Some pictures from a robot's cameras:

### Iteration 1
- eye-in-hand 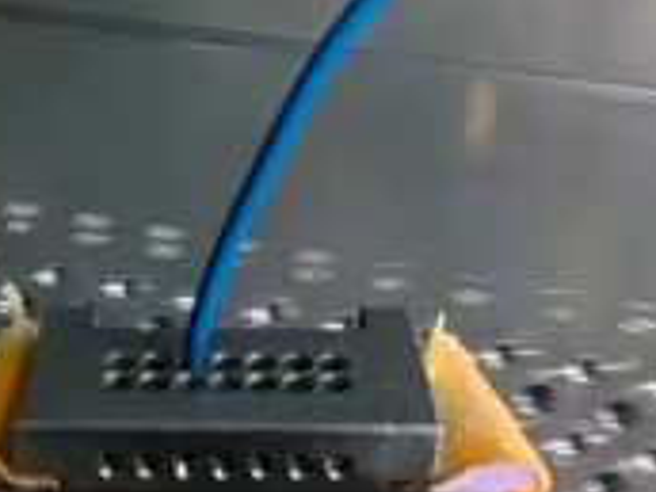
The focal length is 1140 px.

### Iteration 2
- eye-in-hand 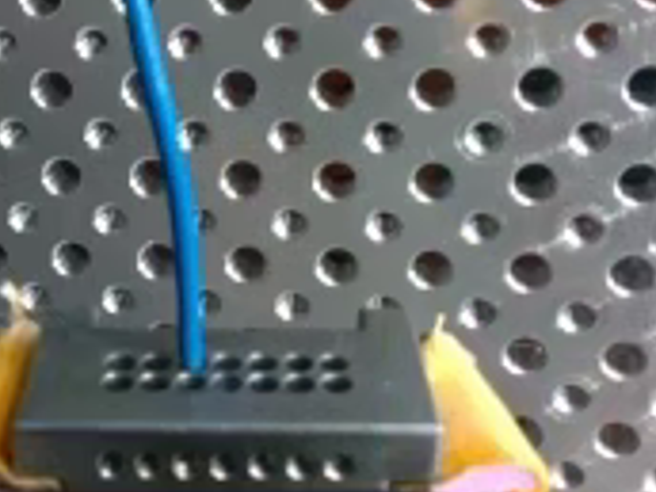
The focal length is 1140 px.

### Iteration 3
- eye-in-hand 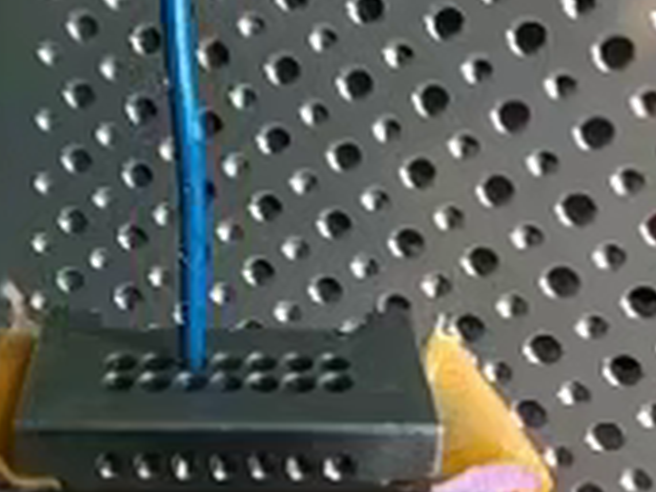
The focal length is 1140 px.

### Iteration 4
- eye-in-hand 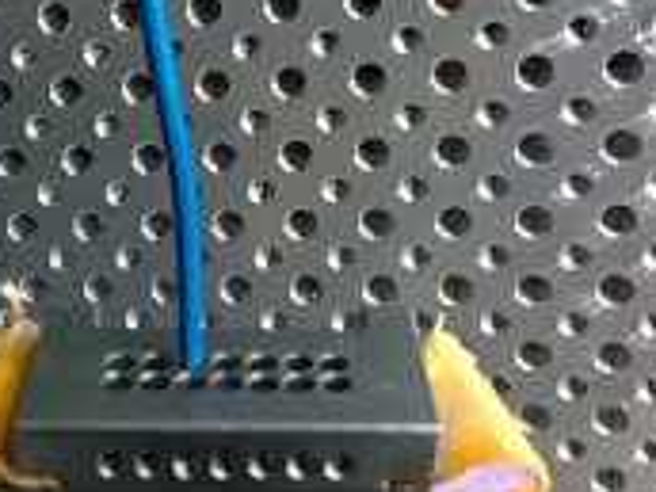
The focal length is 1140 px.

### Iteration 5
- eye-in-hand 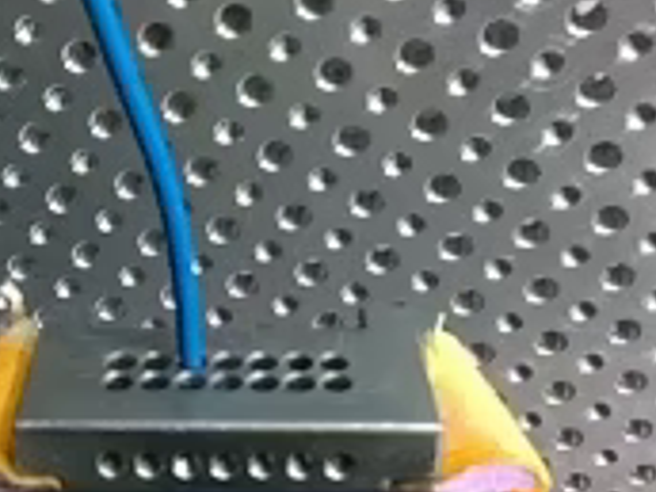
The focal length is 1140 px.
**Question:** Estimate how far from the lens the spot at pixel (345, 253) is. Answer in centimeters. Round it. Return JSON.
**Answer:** {"estimate_cm": 32}

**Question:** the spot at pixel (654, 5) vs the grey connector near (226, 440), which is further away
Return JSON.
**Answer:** {"estimate": "spot at pixel (654, 5)"}

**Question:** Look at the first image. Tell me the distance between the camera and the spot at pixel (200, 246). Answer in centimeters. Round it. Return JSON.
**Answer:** {"estimate_cm": 30}

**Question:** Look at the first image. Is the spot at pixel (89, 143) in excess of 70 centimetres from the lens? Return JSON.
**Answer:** {"estimate": false}

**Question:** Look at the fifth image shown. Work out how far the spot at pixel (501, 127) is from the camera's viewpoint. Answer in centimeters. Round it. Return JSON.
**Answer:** {"estimate_cm": 30}

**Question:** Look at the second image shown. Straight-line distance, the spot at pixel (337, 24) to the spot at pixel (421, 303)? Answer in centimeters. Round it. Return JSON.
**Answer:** {"estimate_cm": 6}

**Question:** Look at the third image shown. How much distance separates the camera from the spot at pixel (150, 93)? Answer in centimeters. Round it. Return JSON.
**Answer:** {"estimate_cm": 32}

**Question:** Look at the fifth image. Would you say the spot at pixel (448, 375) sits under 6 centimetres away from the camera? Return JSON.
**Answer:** {"estimate": false}

